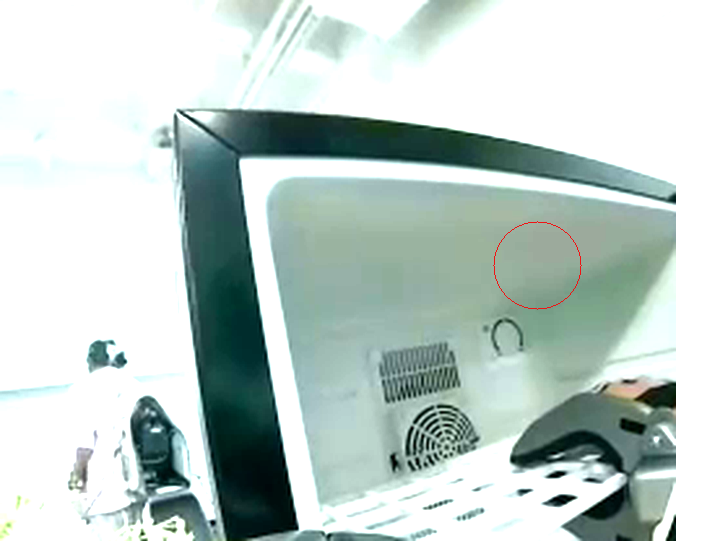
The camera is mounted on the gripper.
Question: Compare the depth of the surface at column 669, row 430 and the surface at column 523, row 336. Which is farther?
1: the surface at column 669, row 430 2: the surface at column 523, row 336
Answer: 2

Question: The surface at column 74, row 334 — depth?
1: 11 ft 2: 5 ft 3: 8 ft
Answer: 3

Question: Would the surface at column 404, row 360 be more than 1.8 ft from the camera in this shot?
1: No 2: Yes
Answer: 1

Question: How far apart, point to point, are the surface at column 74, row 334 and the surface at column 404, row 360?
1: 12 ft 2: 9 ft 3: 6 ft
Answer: 2

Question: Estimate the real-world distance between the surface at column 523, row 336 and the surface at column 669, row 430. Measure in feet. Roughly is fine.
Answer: 1 ft

